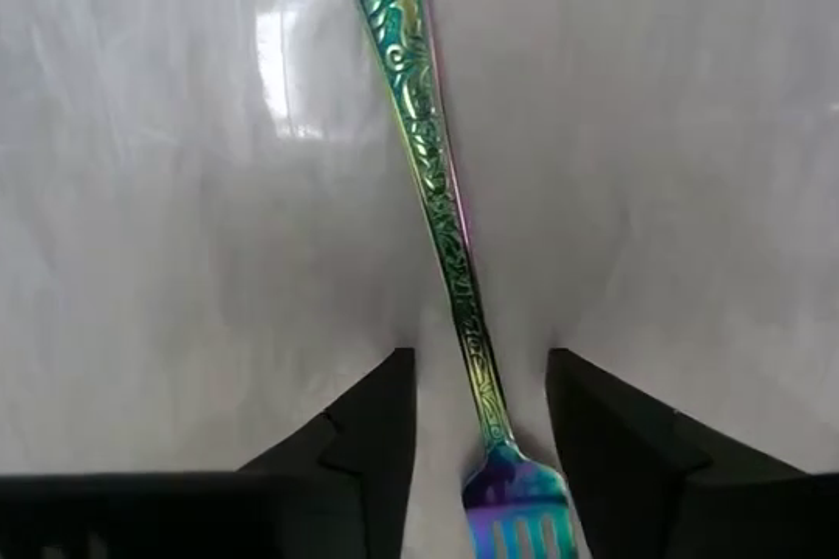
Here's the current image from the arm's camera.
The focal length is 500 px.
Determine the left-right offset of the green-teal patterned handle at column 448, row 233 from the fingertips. Just about 0.8 cm left.
